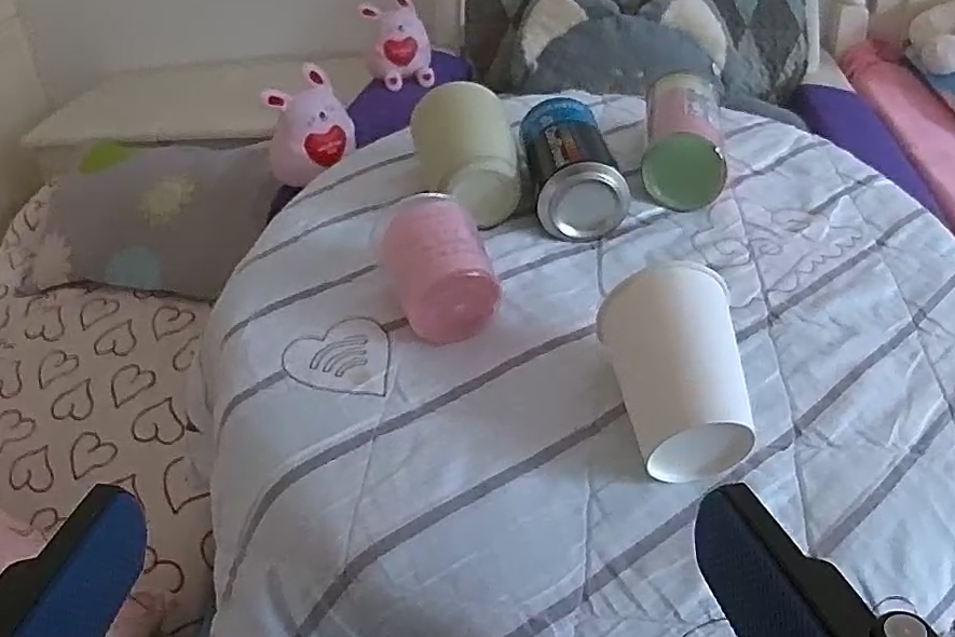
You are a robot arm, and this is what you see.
Which edge of the image, left or right, should be trimmed inward to remove the white paper cup @ (667, 330) while keeping the pink cup @ (433, 257)?
right
To list the pink cup @ (433, 257) after the white paper cup @ (667, 330) when naming things across the image from one edge to the other, which edge, left or right, do you begin at?
right
